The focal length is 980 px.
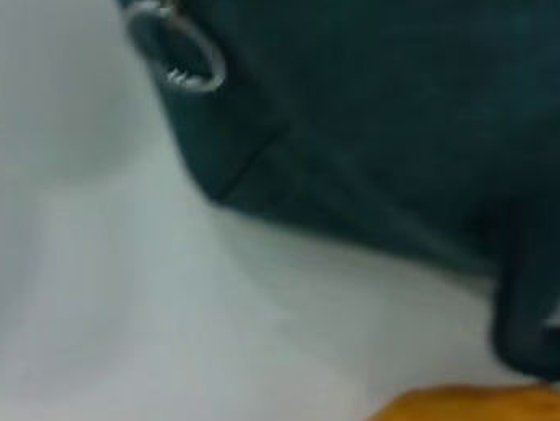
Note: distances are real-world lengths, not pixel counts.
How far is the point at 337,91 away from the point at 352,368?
138 millimetres

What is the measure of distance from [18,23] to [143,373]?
0.162 meters

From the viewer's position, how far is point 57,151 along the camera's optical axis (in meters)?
0.392

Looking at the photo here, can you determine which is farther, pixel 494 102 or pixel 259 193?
pixel 259 193

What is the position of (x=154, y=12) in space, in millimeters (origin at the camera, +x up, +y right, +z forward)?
(56, -36, 277)

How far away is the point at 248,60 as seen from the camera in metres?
0.261

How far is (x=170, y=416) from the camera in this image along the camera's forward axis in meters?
0.351

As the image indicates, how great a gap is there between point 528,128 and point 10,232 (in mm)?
218

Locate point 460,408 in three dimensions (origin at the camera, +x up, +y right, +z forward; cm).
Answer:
(-6.1, 5.5, 30.4)

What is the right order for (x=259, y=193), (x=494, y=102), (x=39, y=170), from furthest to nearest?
(x=39, y=170), (x=259, y=193), (x=494, y=102)

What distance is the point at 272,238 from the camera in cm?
37.3

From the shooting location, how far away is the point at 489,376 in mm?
352

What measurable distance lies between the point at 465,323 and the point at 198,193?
11.3 centimetres

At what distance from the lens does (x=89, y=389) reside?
35.5 cm

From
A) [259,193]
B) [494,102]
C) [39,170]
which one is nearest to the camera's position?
[494,102]

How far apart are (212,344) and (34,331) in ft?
0.218

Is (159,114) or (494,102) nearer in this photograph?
(494,102)

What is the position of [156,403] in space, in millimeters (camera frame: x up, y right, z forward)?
(-69, -44, 353)

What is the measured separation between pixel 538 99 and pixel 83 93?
0.224m

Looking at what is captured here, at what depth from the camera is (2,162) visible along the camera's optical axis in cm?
39.0

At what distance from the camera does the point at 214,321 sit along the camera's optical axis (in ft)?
1.191

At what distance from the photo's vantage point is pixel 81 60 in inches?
16.03

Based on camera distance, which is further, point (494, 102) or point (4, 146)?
point (4, 146)
